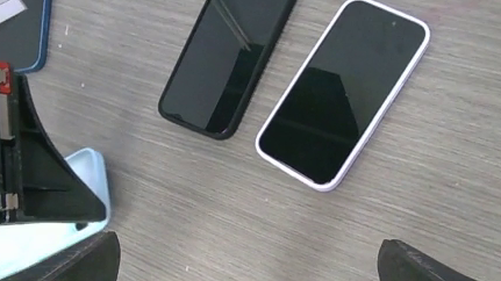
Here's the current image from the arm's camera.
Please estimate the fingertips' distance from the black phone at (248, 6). The gap between the jaw tips and the black phone at (248, 6) is about 29.9 centimeters.
